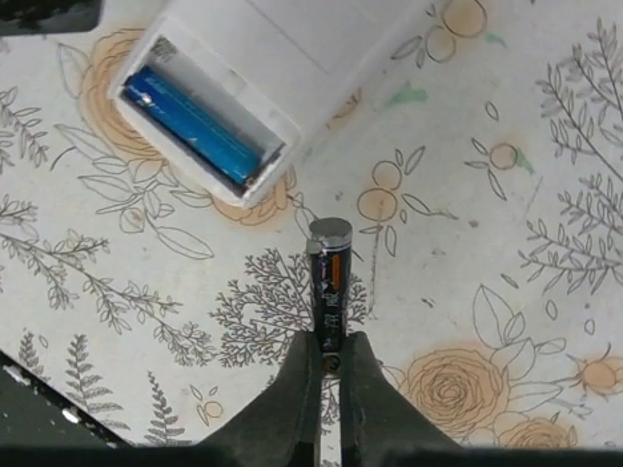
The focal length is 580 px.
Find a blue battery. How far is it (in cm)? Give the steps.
Location: (171, 107)
Opposite edges: (130, 75), (252, 173)
Apparent size = √((252 − 130)² + (173 − 75)²) = 156 px
Real size ≈ 4.3 cm
Depth = focal length × real size / apparent size = 580 × 4.3 / 156 = 16.0 cm
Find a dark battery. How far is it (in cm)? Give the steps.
Location: (332, 232)
Opposite edges: (329, 218), (329, 370)
Apparent size = 370 − 218 = 152 px
Real size ≈ 3.4 cm
Depth = focal length × real size / apparent size = 580 × 3.4 / 152 = 13.0 cm
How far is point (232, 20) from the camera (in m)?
0.151
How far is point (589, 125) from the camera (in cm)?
17.4
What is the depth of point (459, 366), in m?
0.209
